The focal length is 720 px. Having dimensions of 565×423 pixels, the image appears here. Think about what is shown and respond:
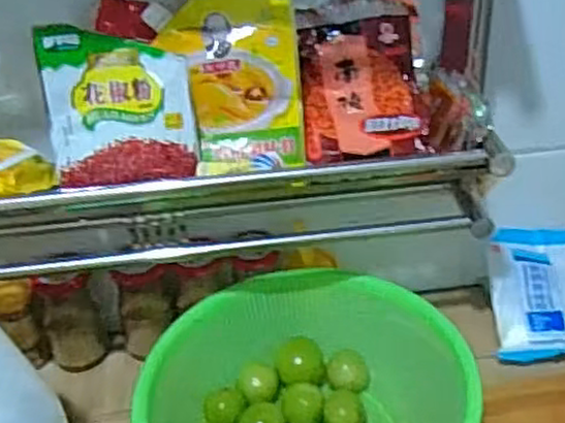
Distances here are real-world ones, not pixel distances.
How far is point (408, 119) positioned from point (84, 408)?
436 mm

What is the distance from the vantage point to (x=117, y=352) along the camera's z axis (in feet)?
2.746

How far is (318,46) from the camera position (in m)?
0.682

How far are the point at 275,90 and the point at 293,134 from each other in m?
0.043

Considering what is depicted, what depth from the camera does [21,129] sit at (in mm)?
717

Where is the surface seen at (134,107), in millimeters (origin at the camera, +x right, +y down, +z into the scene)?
(-125, -90, 623)

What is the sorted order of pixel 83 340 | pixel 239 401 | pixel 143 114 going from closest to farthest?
pixel 143 114
pixel 239 401
pixel 83 340

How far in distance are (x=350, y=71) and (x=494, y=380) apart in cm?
36.3

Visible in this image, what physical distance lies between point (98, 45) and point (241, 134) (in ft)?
0.463

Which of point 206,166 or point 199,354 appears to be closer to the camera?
point 206,166

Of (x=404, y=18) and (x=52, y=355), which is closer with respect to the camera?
(x=404, y=18)

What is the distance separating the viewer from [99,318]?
0.807m

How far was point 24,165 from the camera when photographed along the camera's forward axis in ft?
2.098

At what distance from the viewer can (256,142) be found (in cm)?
65.1

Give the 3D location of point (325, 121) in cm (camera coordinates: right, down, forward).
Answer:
(4.1, -8.5, 66.6)

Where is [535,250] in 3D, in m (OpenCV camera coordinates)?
(0.300, 0.046, 0.830)

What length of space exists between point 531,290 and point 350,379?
24.4 cm

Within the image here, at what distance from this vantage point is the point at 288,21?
61.4cm

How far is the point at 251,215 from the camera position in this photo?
760 millimetres

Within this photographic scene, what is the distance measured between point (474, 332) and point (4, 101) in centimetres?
56.0

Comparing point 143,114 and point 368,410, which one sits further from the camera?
point 368,410

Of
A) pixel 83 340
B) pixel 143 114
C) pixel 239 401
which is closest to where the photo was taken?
pixel 143 114

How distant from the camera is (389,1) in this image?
2.193ft
